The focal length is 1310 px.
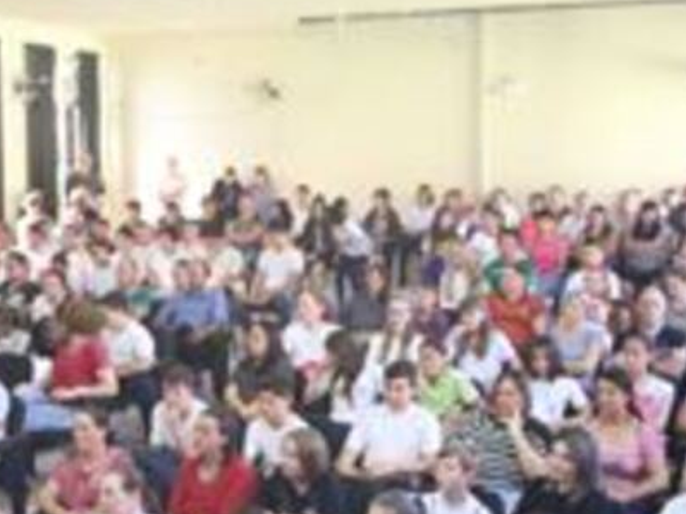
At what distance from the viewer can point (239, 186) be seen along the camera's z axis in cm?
1569

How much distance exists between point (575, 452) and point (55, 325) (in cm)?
410

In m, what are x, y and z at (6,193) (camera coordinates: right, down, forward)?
(-3.76, -0.71, 14.41)

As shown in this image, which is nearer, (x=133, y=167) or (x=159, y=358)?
(x=159, y=358)

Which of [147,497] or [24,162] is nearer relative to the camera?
[147,497]

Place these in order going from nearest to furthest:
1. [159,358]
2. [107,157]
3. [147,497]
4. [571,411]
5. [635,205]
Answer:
[147,497] < [571,411] < [159,358] < [635,205] < [107,157]

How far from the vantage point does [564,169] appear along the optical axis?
50.8 feet

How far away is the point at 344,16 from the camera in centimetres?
1568

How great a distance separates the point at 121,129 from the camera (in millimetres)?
17135

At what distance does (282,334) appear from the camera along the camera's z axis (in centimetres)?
816

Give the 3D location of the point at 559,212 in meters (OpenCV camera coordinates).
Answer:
(2.18, -0.44, 13.57)

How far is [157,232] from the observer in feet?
39.4

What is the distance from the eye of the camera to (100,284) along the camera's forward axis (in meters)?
10.5

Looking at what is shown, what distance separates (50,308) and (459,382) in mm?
3543

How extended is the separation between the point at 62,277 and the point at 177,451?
415 centimetres

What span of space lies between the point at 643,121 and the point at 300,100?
4.11 meters

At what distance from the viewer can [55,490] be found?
220 inches

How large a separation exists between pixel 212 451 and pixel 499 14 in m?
11.0

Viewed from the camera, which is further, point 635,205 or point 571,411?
point 635,205

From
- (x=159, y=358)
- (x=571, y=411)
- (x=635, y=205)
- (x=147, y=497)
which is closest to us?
(x=147, y=497)

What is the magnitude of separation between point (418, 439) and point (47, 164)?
33.3 feet

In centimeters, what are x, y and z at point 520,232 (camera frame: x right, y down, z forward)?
(157, -21, 1191)

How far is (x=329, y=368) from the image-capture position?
23.9 feet
